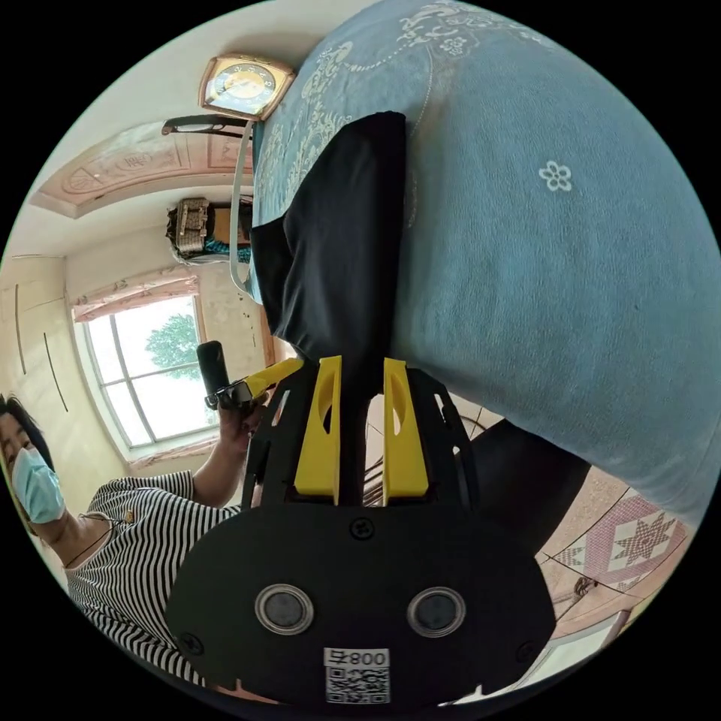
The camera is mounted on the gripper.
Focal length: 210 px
Between the spot at pixel (262, 320) and the spot at pixel (199, 318), the one lying at greater depth is the spot at pixel (262, 320).
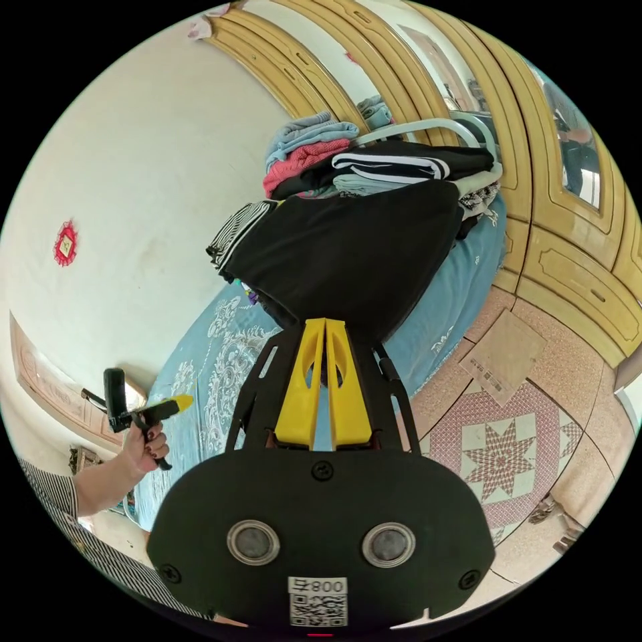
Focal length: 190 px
Between the spot at pixel (243, 256) and the spot at pixel (256, 174), the one lying at greater depth is the spot at pixel (256, 174).
